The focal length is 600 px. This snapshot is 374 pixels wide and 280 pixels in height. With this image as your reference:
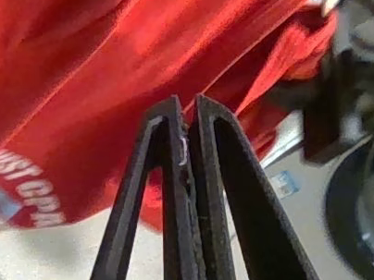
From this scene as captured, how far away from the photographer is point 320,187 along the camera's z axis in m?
1.609

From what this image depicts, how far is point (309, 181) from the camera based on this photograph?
1.611m

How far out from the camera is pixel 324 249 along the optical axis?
164.6 cm

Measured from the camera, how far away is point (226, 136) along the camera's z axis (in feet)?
0.404
